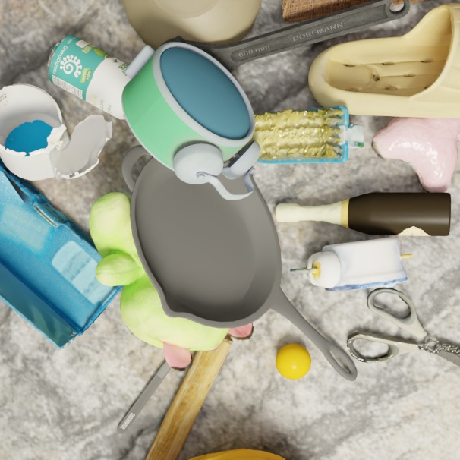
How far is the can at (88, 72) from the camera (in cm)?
73.8
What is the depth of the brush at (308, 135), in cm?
73.0
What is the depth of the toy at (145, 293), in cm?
73.5
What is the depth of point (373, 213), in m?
0.72
